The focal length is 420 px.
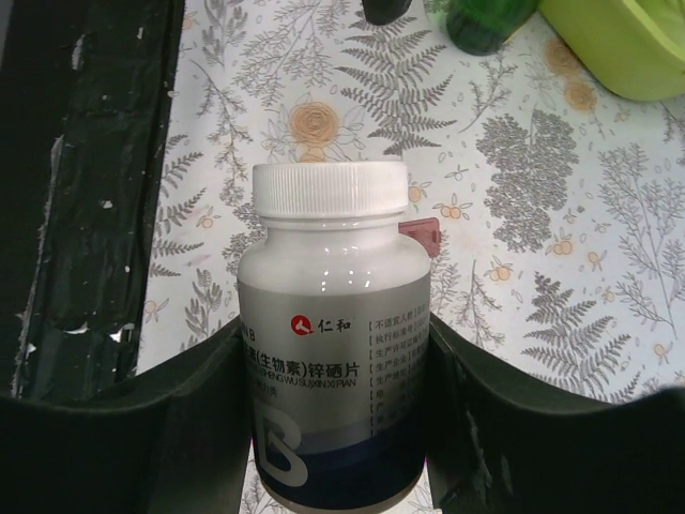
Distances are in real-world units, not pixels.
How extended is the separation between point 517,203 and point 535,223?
0.021 m

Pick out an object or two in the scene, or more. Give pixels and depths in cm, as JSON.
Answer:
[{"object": "dark green bottle", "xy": [482, 24], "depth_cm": 33.8}, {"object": "yellow-green vegetable", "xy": [621, 44], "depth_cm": 32.1}]

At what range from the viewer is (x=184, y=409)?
7.3 cm

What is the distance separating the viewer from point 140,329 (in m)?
0.298

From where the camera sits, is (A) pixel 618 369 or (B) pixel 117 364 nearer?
(B) pixel 117 364

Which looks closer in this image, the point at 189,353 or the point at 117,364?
the point at 189,353

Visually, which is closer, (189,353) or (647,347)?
(189,353)

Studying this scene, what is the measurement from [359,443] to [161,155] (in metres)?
0.296

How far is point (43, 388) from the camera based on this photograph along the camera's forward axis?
284 millimetres

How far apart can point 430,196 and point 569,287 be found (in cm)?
13.3

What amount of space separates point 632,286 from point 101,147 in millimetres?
436

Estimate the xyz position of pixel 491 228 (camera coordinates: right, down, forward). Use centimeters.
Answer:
(12.0, -2.7, 33.7)

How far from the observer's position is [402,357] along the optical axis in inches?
3.89

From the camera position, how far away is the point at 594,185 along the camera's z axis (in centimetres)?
35.4

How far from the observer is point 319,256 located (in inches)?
3.63

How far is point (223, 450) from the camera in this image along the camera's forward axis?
0.313 feet

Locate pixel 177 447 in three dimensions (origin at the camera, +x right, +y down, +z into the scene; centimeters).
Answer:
(-2.8, 3.1, 7.0)

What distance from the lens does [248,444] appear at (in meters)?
0.121
